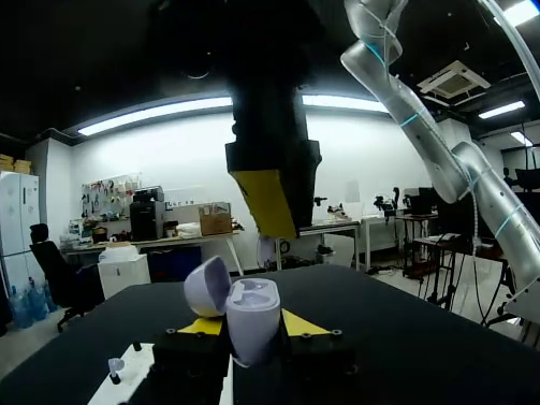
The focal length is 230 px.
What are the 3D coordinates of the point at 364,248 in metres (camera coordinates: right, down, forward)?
(1.380, 0.641, 3.046)

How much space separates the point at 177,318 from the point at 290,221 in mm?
386

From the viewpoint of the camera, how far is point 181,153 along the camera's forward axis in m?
3.05

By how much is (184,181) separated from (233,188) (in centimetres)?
70.9

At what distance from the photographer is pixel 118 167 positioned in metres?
2.90

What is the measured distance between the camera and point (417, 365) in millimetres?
166

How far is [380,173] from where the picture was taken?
3.41 metres

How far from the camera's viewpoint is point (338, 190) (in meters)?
3.28

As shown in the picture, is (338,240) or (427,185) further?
(427,185)

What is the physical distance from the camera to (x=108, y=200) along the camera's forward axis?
2.79 m

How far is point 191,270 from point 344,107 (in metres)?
3.42

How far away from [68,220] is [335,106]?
4647 millimetres

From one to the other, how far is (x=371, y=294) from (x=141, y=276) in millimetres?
2158

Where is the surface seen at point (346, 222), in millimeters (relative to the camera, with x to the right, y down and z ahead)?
(815, 205, 2320)

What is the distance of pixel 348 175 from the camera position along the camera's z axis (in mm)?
3332

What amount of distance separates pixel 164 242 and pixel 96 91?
2629 mm

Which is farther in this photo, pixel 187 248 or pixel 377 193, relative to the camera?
pixel 377 193

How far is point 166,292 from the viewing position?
0.52m

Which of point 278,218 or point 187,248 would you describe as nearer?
point 278,218

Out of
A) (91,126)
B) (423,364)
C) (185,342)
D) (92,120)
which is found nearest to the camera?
(185,342)

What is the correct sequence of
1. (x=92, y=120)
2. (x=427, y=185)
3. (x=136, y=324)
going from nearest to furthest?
(x=136, y=324) → (x=92, y=120) → (x=427, y=185)

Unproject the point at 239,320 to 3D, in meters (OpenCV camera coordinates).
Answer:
(-0.013, 0.052, 0.090)

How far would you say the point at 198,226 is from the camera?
249.6 cm
